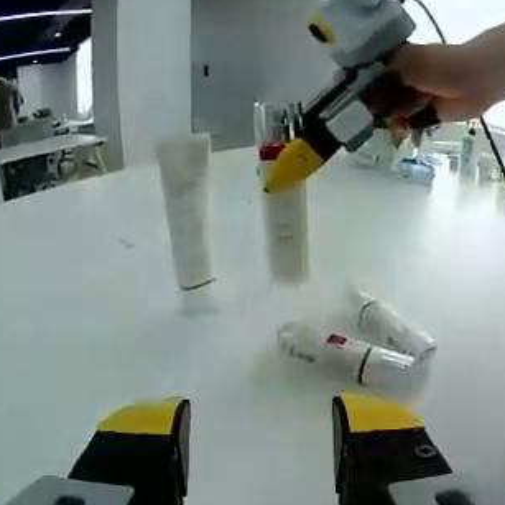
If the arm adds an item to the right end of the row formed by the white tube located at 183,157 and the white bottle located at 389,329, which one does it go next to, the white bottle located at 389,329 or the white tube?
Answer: The white bottle
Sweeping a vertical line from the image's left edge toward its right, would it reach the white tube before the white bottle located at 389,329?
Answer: Yes
